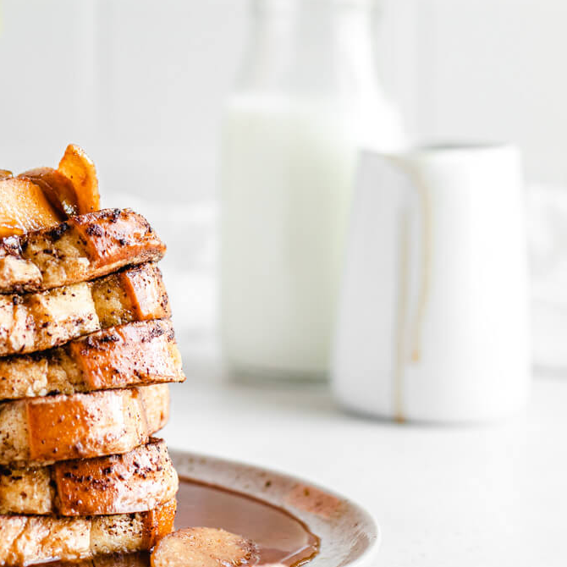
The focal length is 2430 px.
real length of the white ceramic pitcher seen at (435, 286)	103 mm
required jaw opening for the white ceramic pitcher seen at (435, 286)	68 mm
sensor-to-white ceramic pitcher seen at (435, 286) distance	901 mm
